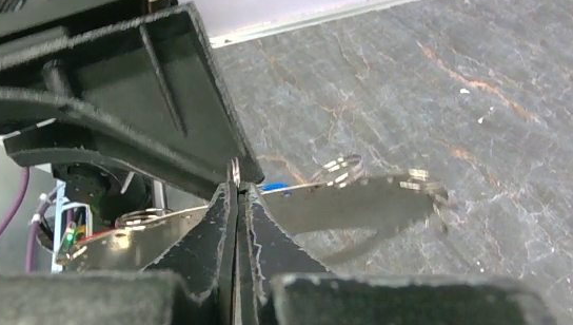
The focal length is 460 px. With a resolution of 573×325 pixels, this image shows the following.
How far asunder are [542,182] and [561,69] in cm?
17.6

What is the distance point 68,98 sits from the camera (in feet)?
0.551

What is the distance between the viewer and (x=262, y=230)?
0.102m

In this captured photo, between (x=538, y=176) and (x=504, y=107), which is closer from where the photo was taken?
(x=538, y=176)

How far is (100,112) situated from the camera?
173mm

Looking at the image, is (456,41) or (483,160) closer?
(483,160)

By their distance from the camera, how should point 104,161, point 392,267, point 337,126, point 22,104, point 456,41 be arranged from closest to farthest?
point 22,104, point 104,161, point 392,267, point 337,126, point 456,41

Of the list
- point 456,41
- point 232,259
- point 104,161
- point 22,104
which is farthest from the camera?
point 456,41

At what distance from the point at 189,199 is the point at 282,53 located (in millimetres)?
255

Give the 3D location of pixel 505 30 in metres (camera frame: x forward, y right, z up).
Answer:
(0.636, 0.294, 0.180)

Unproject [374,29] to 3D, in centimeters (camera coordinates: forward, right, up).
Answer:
(65.2, 12.4, 19.0)

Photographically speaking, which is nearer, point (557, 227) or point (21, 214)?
point (557, 227)

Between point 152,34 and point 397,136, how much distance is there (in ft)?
1.336

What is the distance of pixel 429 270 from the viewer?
456 mm

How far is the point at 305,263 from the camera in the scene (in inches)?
3.35

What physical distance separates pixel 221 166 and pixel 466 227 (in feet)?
1.199

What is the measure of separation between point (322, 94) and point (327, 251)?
21.3 centimetres

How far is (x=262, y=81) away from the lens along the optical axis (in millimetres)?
607

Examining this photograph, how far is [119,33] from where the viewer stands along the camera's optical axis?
0.175 metres

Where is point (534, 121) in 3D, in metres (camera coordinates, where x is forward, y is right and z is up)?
(0.547, 0.283, 0.047)

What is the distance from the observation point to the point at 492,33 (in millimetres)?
634

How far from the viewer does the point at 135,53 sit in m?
0.185

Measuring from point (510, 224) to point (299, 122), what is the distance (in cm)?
25.0
